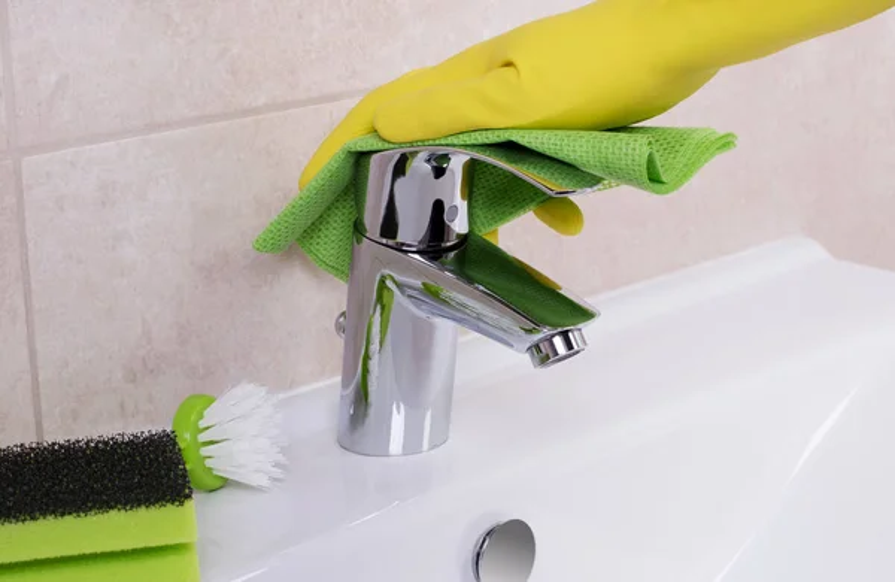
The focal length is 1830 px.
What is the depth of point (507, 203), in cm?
89.5
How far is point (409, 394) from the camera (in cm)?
89.8
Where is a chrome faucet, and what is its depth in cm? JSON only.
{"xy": [431, 300], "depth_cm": 86.2}
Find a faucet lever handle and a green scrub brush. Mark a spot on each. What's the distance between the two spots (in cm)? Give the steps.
Faucet lever handle: at (427, 194), depth ≈ 84.6 cm
Green scrub brush: at (231, 437), depth ≈ 85.4 cm
Gap in the image plane ≈ 14.5 cm
Depth gap = 85.4 − 84.6 = 0.8 cm
Total distance = √(gap in the image plane² + depth gap²) = √(14.5² + 0.8²) = 14.5 cm
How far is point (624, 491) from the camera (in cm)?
95.3
